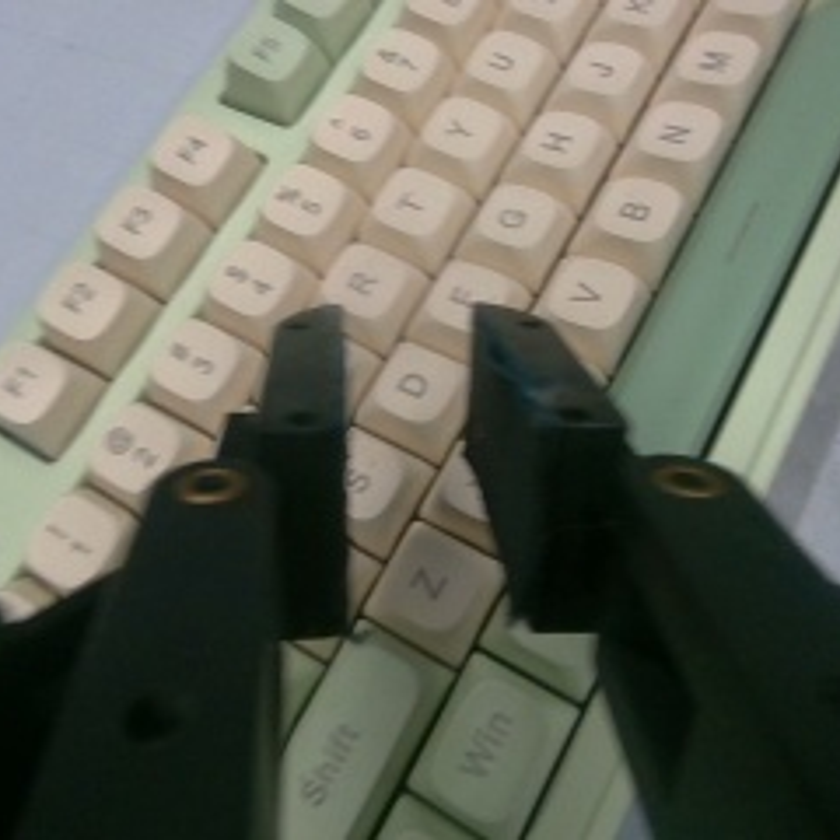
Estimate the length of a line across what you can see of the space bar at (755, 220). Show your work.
Real span ≈ 1.9 cm
Edges: (707, 196), (804, 244)
Span in the image = √((804 - 707)² + (244 - 196)²) = 108 px
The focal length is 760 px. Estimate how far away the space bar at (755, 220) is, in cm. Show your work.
Depth = focal length × real span / span in the image = 760 × 1.9 / 108 = 13.4 cm
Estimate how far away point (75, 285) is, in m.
0.145
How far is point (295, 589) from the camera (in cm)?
8.6
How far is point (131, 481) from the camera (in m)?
0.131
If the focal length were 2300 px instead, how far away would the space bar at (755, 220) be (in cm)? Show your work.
Depth = focal length × real span / span in the image = 2300 × 1.9 / 108 = 40.5 cm
